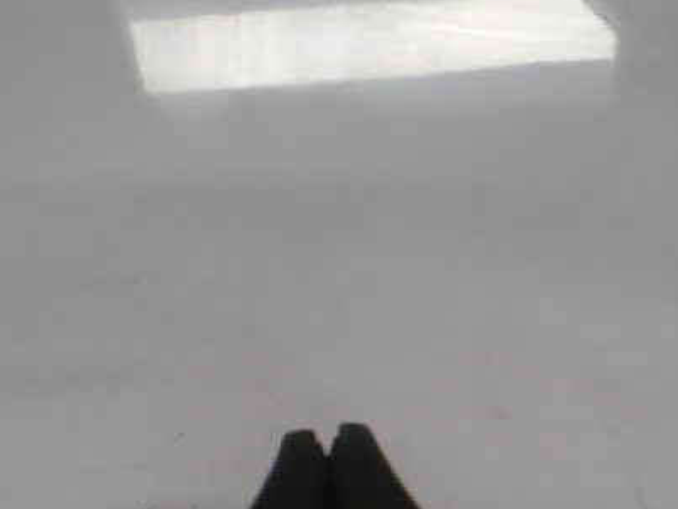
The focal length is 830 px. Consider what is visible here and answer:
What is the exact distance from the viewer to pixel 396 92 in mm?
162

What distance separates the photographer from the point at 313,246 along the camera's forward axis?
0.156m

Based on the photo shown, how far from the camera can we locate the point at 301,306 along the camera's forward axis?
0.154 m

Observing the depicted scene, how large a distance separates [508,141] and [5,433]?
10.9 cm

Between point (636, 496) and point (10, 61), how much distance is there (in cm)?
14.2

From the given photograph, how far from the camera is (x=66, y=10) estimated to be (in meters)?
0.166

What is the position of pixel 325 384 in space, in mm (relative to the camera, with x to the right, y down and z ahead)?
(-2, 24, 151)

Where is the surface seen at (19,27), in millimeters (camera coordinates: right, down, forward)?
(-63, -45, 165)

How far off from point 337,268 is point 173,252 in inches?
1.23

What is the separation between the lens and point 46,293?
15.6cm

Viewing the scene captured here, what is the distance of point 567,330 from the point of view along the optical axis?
152mm

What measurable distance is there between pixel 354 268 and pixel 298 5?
5.4 centimetres

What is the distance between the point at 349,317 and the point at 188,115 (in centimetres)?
5.0

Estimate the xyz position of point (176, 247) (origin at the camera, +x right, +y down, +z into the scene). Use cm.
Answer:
(-3.1, -0.1, 15.6)

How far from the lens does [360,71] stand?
16.3cm

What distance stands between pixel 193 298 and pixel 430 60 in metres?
0.065

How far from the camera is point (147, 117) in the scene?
161 mm

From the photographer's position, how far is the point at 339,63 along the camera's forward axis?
16.3 centimetres
